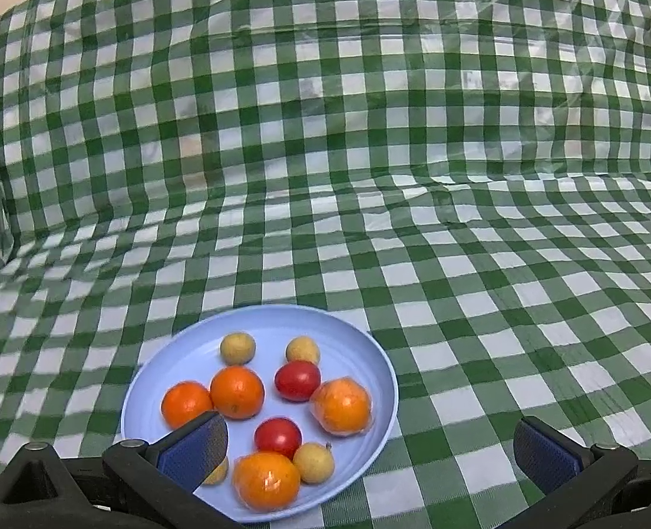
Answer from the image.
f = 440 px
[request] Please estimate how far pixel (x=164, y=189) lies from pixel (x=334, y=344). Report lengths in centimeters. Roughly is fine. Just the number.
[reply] 42
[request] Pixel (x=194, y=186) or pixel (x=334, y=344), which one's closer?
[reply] pixel (x=334, y=344)
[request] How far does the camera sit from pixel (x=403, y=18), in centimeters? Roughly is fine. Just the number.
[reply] 59
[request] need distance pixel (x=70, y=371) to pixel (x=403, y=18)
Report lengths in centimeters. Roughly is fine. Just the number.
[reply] 63
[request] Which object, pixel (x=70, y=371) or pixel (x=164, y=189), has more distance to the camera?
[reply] pixel (x=164, y=189)
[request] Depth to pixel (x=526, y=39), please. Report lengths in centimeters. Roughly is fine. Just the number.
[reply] 60
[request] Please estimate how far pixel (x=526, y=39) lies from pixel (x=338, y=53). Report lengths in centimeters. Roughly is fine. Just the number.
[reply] 31
